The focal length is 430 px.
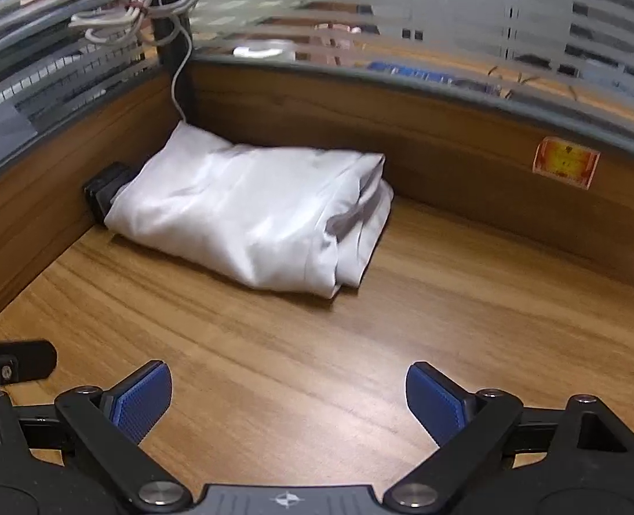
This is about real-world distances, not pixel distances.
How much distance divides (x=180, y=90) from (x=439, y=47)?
12.88 inches

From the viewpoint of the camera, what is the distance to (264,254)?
0.366 meters

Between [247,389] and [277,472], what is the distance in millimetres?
72

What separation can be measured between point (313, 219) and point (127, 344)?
196mm

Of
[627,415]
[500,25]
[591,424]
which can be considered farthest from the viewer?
[500,25]

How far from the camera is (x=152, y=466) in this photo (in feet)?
0.199

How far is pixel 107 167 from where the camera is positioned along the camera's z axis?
44.8cm

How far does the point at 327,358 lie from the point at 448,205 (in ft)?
0.752

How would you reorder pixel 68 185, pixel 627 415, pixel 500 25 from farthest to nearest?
pixel 68 185
pixel 500 25
pixel 627 415

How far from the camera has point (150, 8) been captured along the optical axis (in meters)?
0.391

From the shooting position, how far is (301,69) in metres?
0.436

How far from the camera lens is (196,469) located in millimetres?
267

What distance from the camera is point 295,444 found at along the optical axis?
281 mm

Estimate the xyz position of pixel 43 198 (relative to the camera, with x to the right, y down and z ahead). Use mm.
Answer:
(-280, -63, 379)

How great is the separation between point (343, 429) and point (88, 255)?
0.331 metres

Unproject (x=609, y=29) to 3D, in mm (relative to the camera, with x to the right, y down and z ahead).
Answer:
(257, -200, 273)

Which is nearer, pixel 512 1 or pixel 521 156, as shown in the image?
pixel 512 1

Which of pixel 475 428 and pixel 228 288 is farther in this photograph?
pixel 228 288

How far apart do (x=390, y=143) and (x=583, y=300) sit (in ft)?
0.845

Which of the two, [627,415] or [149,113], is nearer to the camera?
[627,415]

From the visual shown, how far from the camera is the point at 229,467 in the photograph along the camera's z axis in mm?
269

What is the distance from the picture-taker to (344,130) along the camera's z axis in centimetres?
46.5

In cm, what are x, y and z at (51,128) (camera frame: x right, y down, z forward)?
(-27.1, -13.5, 36.9)
